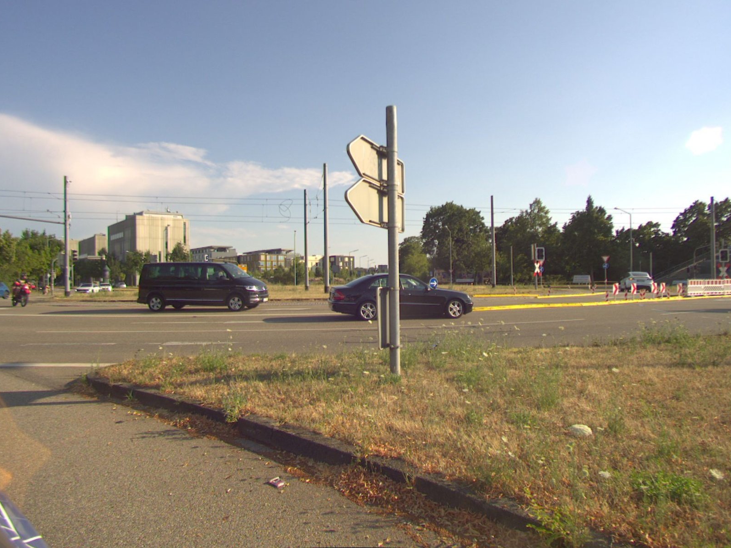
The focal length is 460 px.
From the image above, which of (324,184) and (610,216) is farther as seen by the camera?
(610,216)

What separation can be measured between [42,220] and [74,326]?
24378mm

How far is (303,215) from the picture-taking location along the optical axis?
39.5 meters

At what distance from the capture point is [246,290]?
721 inches

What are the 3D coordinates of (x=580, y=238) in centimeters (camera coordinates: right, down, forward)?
(2966, -479, 6350)

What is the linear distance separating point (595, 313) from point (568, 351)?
28.3ft

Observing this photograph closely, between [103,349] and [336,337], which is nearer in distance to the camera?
[103,349]

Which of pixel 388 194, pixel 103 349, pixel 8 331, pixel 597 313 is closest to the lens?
pixel 388 194

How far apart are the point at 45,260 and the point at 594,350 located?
92293 millimetres

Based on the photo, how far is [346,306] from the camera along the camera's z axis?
13.9 meters

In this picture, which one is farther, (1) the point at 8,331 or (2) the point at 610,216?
(2) the point at 610,216

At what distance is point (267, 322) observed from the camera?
1338 centimetres

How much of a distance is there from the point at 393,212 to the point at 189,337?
682 centimetres

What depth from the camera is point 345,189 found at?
4912 mm

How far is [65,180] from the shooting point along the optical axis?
108ft

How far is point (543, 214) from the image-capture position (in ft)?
233

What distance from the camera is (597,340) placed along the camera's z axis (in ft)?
27.9

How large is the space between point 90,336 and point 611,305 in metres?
18.3

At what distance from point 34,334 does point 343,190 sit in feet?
35.1

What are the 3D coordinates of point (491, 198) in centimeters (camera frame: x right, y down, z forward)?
(1189, -698, 4340)

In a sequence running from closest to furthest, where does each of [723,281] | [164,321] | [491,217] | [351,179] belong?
1. [351,179]
2. [164,321]
3. [723,281]
4. [491,217]

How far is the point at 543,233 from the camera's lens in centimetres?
6986

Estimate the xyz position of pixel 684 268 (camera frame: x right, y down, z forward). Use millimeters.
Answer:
(54115, -873, 78531)
